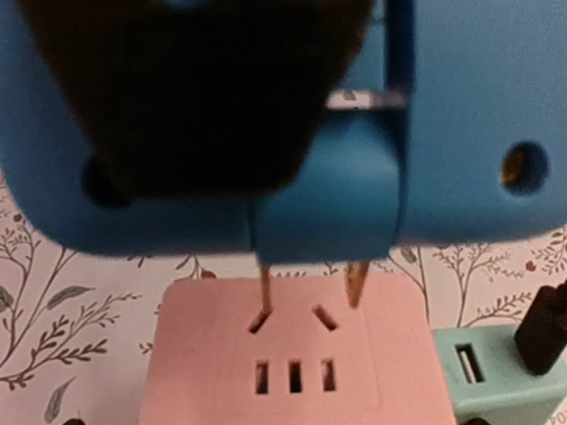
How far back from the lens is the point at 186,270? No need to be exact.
~9 in
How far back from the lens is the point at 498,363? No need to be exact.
~4 in
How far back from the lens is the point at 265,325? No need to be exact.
~4 in
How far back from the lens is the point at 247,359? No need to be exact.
~3 in
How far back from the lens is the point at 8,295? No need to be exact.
~8 in
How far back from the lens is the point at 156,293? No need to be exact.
~9 in
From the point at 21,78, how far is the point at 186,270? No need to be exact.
~8 in
